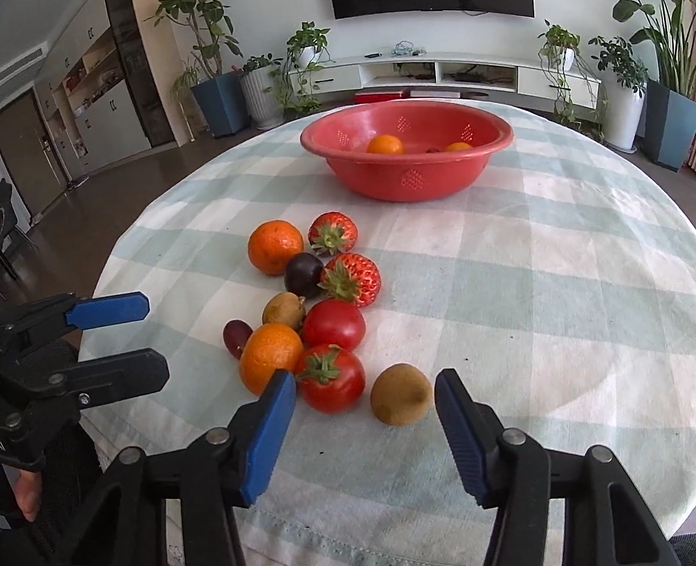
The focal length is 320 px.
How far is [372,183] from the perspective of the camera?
0.797ft

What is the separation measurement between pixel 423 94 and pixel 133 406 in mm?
2221

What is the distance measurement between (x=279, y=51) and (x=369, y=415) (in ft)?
8.65

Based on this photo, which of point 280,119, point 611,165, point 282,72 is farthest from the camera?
point 280,119

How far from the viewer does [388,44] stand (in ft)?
5.79

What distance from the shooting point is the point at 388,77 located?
1920mm

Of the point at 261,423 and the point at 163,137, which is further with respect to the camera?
the point at 163,137

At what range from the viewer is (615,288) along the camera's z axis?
0.16 metres

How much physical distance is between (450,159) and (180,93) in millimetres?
3136

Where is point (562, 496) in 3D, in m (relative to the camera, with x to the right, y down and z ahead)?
(0.055, 0.055, 0.053)

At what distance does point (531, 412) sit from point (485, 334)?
0.170ft

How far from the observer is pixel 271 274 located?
0.732ft

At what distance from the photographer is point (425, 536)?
9.4cm

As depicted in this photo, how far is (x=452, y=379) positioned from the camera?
0.10 metres

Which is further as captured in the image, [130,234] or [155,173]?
[155,173]

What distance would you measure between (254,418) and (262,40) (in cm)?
273.3

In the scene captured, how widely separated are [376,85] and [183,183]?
1.86 metres

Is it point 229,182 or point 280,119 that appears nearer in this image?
point 229,182

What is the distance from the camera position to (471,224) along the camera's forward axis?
0.23m

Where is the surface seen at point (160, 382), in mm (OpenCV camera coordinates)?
(-78, 40, 109)

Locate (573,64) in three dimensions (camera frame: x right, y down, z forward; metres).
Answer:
(1.326, -1.346, 1.197)

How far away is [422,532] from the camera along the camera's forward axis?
3.75 inches

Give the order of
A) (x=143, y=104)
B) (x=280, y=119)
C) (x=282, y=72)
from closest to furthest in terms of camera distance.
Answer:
(x=282, y=72) < (x=280, y=119) < (x=143, y=104)
